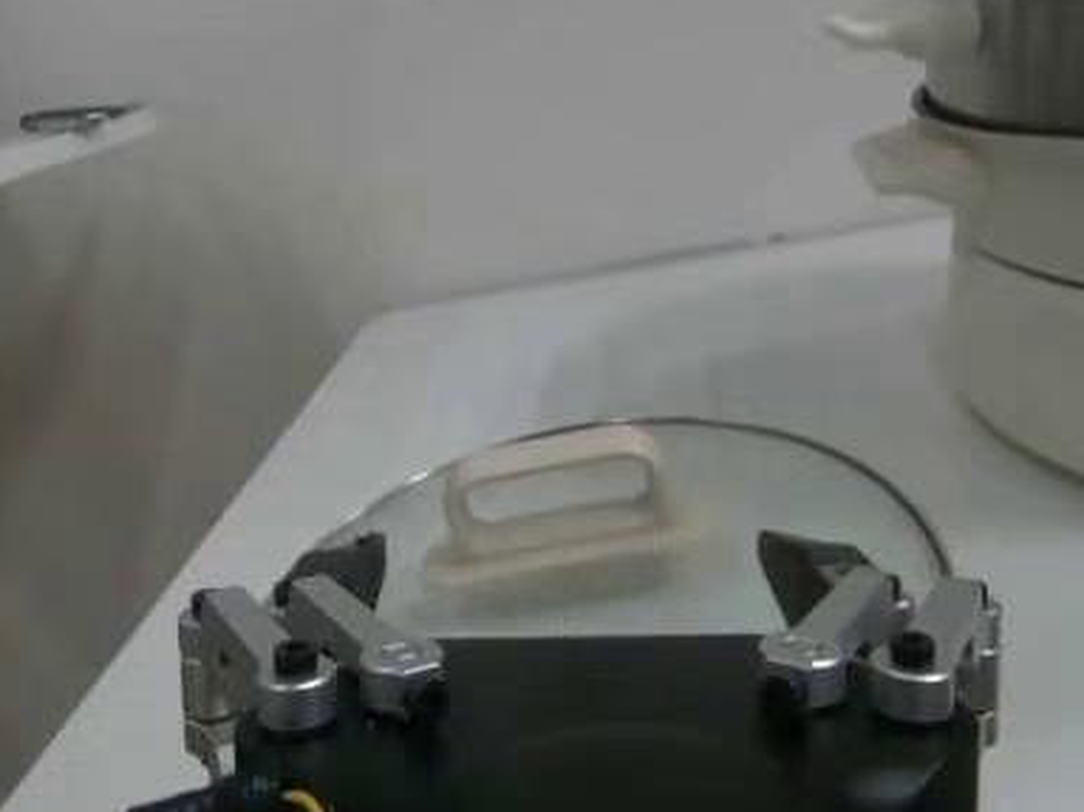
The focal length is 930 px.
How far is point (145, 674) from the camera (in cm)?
38.7
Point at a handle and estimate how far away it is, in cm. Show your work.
Pixel: (609, 442)
Endpoints: (546, 438), (563, 544)
Apparent size = √((563 − 546)² + (544 − 438)²) = 107 px
Physical size ≈ 4.3 cm
Distance = focal length × physical size ÷ apparent size = 930 × 4.3 ÷ 107 = 37.4 cm
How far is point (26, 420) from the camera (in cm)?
90.5
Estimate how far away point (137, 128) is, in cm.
63.9
